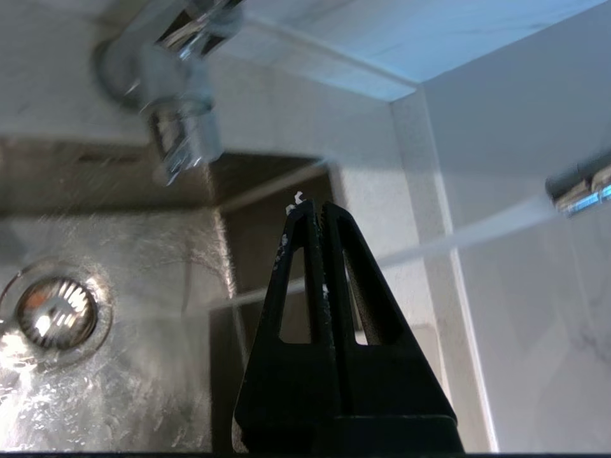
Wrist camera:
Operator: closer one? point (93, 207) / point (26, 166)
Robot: point (26, 166)
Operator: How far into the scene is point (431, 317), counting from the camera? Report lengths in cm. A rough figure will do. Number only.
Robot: 61
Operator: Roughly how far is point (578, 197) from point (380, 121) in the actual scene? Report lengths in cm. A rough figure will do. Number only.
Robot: 43
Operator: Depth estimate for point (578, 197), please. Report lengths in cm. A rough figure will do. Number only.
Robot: 22
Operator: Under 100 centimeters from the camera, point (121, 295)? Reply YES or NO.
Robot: YES
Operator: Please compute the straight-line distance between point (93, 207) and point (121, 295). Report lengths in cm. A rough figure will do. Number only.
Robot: 12
